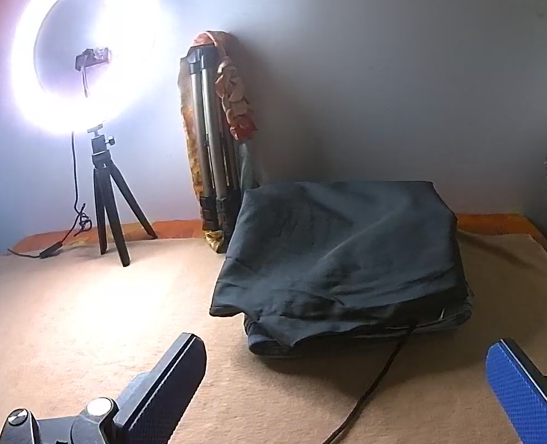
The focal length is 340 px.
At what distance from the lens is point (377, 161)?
0.520 m

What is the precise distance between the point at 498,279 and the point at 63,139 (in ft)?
2.561

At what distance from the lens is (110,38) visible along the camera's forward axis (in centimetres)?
47.2

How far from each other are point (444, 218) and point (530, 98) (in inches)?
11.93

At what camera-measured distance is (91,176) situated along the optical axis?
0.612m

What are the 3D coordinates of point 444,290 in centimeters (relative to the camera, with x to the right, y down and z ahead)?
(15.6, 6.4, 28.7)

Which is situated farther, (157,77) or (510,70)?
(157,77)

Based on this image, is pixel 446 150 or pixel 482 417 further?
pixel 446 150

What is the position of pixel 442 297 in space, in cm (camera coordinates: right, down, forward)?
(15.6, 7.1, 28.9)

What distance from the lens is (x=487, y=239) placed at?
450mm

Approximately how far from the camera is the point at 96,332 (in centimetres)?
38.8

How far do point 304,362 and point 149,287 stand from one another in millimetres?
252

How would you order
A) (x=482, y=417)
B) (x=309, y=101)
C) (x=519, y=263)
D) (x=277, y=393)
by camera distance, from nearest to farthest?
(x=482, y=417), (x=277, y=393), (x=519, y=263), (x=309, y=101)

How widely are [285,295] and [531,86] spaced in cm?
48.5

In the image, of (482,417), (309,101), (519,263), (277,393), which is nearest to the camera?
(482,417)

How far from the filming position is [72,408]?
0.285 m

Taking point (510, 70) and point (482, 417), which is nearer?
point (482, 417)

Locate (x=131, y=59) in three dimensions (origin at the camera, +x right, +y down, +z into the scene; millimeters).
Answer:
(-245, -263, 492)

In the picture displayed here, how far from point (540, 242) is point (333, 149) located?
0.372 m

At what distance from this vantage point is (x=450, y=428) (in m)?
0.224

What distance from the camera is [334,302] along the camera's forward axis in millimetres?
297

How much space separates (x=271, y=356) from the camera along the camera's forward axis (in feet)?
1.020

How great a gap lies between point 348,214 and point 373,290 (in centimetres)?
12.8
